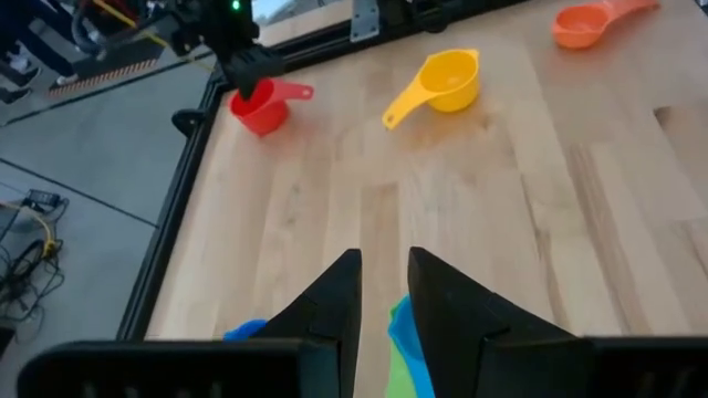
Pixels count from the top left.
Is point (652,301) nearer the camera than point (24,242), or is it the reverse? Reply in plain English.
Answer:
Between point (652,301) and point (24,242), the lens is nearest to point (652,301).
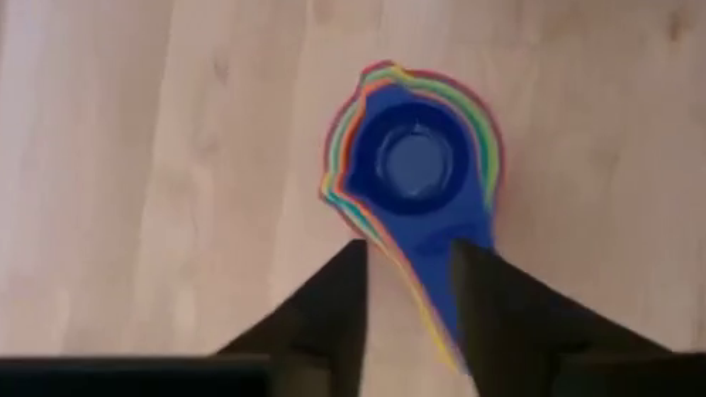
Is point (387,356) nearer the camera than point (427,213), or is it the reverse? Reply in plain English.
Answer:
Between point (387,356) and point (427,213), the lens is nearest to point (427,213).
